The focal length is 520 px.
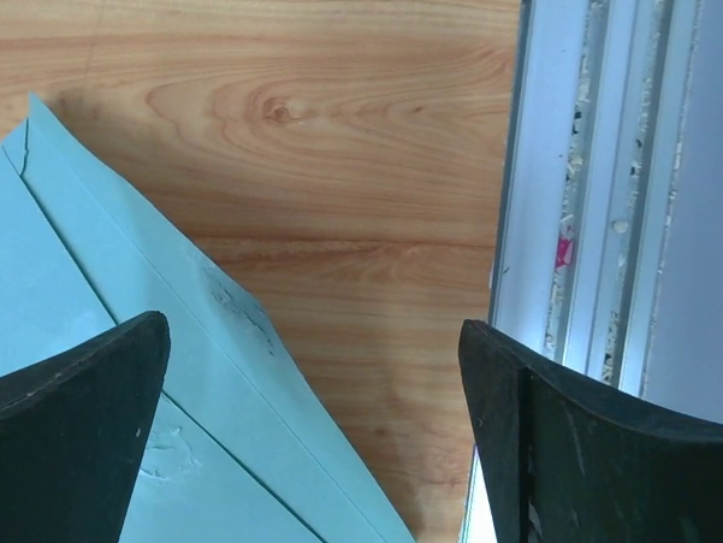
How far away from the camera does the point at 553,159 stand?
20.6cm

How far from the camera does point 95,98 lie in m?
0.186

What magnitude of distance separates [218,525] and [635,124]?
0.231m

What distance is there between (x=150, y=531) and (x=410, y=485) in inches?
4.01

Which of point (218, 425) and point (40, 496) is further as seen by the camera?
point (218, 425)

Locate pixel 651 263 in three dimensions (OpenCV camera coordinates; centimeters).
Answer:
(12.0, -0.4, 22.1)

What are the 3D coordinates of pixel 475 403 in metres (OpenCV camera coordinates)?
(0.029, 0.034, 0.134)

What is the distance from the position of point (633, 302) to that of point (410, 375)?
4.02 inches

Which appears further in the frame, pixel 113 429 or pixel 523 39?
pixel 523 39

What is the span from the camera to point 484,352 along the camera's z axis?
4.93 inches

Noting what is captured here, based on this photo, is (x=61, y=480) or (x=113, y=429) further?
(x=113, y=429)

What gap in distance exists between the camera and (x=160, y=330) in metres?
0.143

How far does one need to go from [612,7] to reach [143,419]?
0.754ft

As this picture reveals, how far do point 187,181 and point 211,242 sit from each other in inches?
0.97

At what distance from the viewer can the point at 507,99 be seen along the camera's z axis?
7.47 inches

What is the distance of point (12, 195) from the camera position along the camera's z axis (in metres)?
0.186

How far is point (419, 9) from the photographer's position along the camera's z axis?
0.612 ft

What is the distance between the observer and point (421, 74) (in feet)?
0.617

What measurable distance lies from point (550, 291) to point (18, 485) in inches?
7.48

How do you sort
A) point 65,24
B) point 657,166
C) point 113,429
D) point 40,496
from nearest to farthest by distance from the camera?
point 40,496 < point 113,429 < point 65,24 < point 657,166

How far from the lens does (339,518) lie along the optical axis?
0.195 m

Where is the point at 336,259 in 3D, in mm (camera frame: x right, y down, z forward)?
(-10, -4, 192)

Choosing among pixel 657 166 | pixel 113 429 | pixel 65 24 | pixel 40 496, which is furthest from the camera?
pixel 657 166
